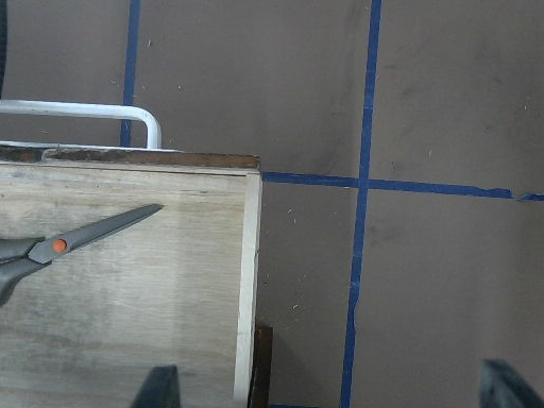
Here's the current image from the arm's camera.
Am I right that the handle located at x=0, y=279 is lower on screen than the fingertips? No.
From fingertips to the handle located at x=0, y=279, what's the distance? The handle located at x=0, y=279 is 12.2 in away.
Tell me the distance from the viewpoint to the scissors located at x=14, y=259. Depth: 14.6 in.
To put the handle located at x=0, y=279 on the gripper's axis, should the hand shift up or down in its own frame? Go down.
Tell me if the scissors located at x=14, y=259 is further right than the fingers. no
